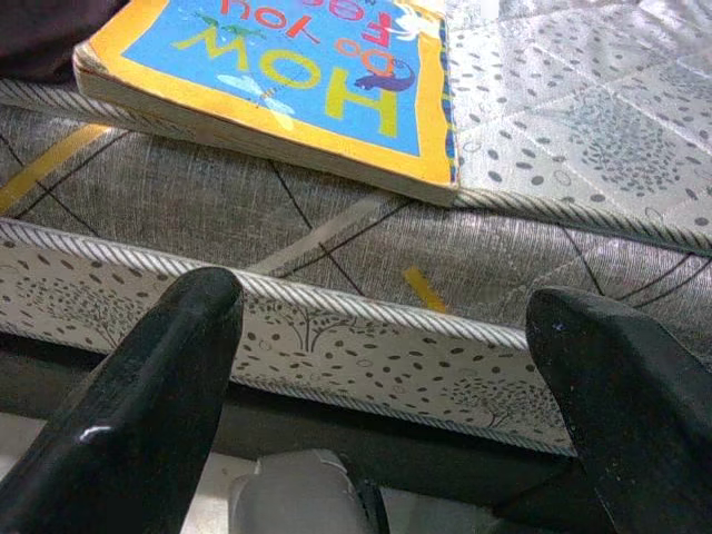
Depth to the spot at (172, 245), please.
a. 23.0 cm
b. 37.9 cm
a

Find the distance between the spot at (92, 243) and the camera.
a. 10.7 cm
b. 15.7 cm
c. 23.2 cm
c

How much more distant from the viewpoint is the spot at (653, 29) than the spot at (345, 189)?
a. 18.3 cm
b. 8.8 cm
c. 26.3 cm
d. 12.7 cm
a

